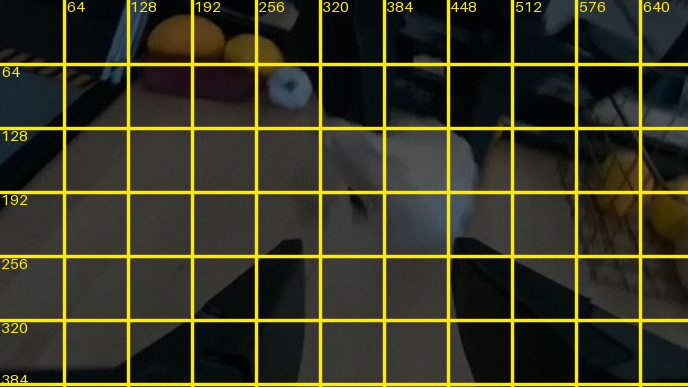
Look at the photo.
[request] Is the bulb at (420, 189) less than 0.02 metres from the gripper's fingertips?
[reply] nope
